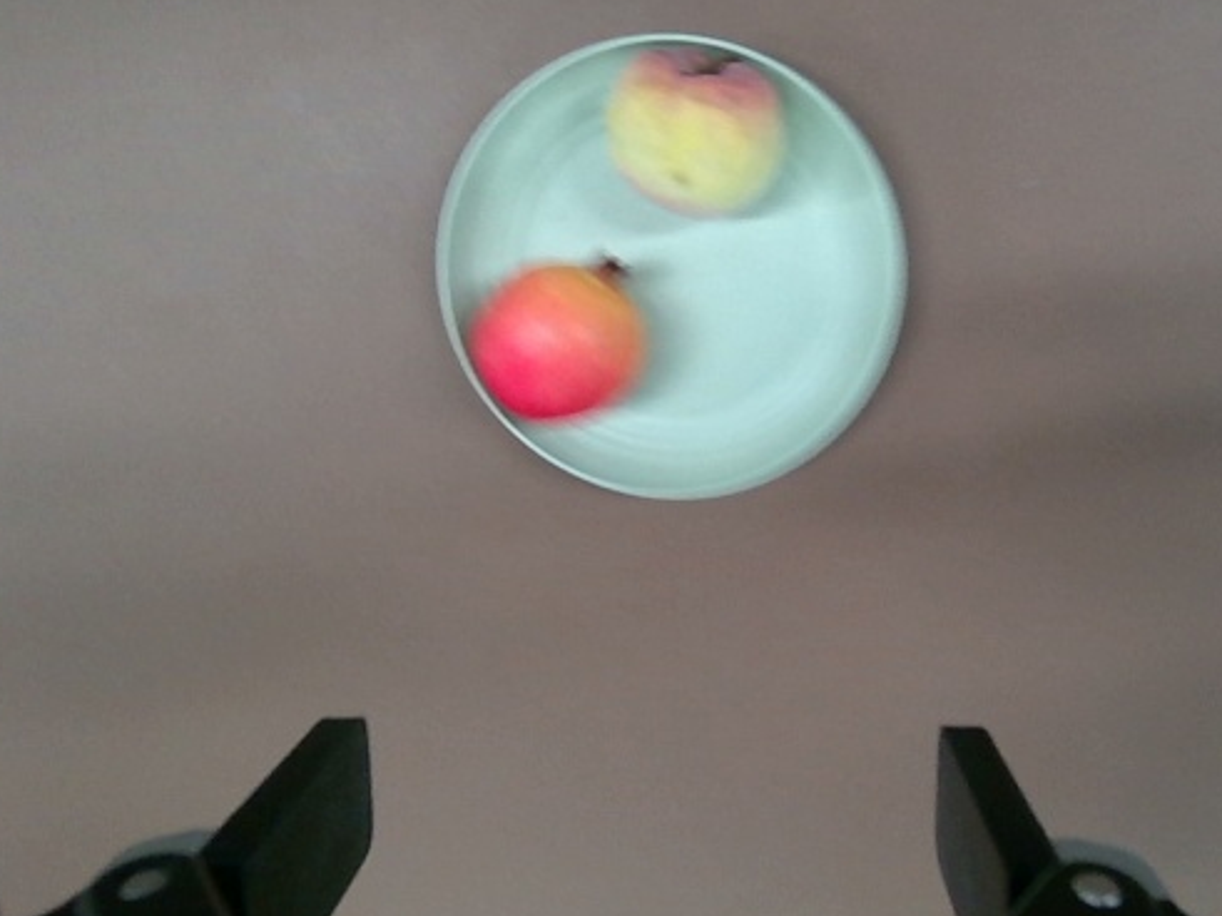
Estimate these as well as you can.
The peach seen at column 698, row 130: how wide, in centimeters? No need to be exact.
8 cm
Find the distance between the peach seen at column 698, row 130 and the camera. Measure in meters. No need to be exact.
0.41 m
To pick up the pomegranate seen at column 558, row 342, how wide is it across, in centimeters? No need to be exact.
8 cm
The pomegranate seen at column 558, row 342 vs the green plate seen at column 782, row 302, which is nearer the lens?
the pomegranate
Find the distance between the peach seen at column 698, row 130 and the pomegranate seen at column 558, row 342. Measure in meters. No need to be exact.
0.11 m
